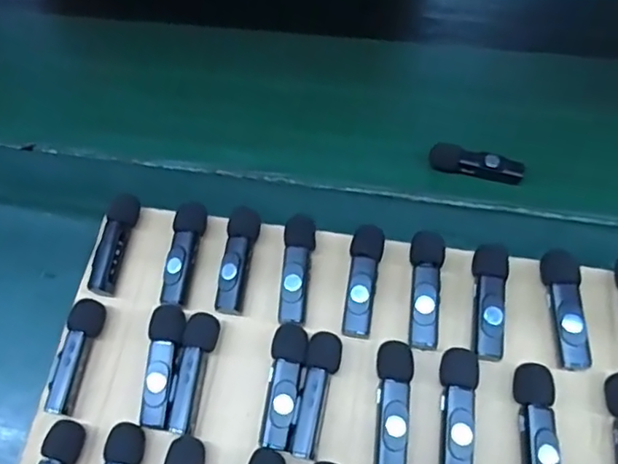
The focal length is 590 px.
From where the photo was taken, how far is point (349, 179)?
1.459ft

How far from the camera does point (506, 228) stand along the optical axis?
415 millimetres

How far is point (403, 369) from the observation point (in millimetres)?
315

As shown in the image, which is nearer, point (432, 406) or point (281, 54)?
point (432, 406)

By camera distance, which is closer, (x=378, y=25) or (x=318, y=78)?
(x=318, y=78)

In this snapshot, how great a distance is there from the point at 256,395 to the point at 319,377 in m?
0.041

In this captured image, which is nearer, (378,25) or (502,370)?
(502,370)

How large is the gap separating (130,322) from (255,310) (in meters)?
0.075

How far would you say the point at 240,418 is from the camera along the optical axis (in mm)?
319

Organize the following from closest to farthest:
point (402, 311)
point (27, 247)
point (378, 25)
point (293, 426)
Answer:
1. point (293, 426)
2. point (402, 311)
3. point (27, 247)
4. point (378, 25)

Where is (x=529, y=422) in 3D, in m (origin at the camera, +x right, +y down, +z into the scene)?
(0.109, 0.094, 0.299)

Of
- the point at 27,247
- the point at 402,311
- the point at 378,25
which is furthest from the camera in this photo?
the point at 378,25

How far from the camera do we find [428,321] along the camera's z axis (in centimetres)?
32.2

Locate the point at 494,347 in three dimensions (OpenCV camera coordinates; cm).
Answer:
(9.8, 6.1, 31.9)

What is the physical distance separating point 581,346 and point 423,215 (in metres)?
0.147

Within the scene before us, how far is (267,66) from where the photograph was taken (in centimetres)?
55.3

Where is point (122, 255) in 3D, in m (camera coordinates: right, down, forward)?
(-0.116, 0.015, 0.355)

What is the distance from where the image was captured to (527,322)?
33.6 centimetres

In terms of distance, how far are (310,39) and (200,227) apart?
1.011 feet

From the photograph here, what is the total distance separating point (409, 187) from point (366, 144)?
0.191 feet

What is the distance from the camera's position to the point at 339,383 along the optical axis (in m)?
0.325

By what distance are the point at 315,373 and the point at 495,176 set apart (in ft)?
0.692

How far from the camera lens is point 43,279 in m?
0.410
